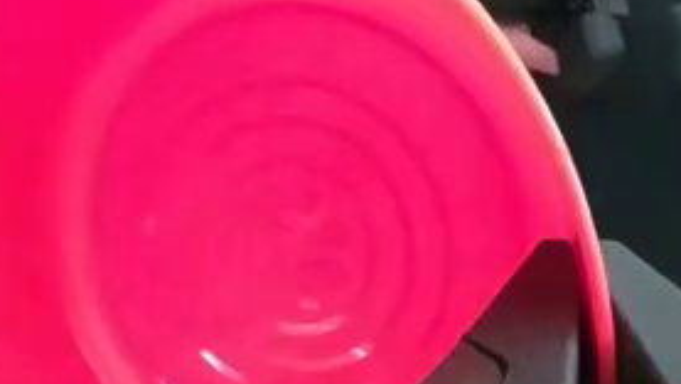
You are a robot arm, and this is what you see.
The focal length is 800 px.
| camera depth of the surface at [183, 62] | 15.4 cm |
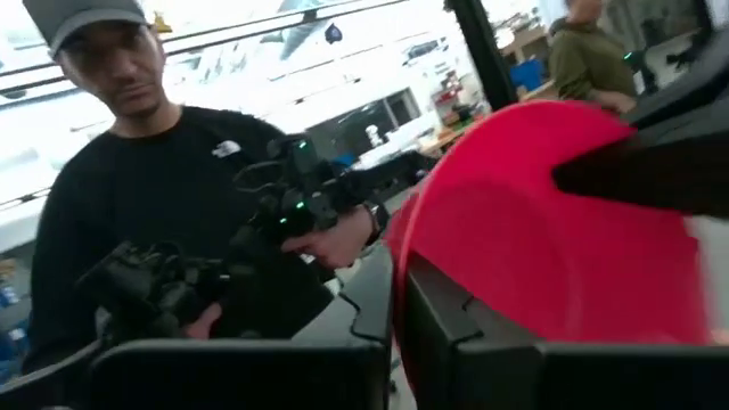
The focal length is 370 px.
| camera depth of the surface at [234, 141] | 74.4 cm |
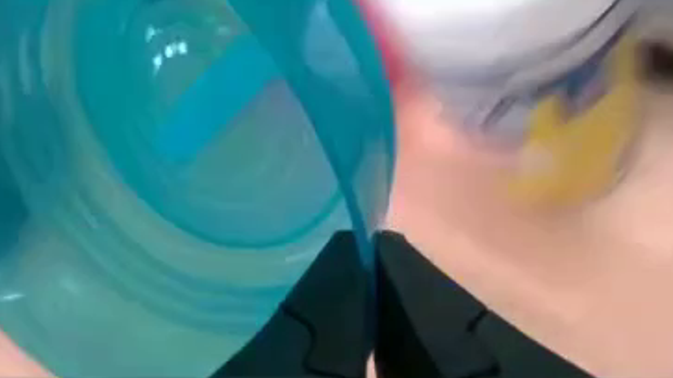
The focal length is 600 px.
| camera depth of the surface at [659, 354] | 34.0 cm |
